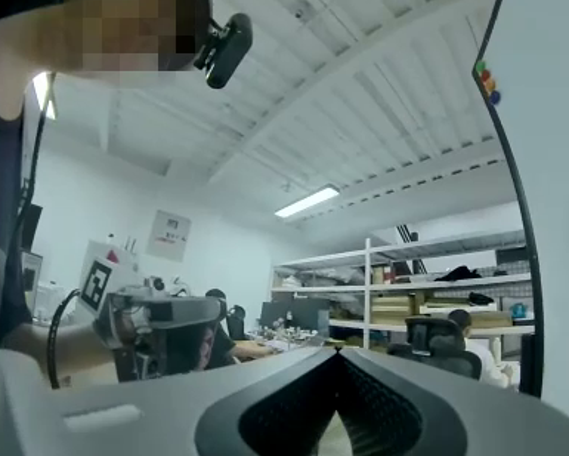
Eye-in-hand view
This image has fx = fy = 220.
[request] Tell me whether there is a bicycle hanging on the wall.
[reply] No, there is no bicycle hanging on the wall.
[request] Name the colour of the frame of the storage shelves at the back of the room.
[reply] The frame of the storage shelves is white.
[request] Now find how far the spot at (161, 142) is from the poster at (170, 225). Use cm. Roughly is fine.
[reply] 102
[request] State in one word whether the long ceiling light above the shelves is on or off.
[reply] On
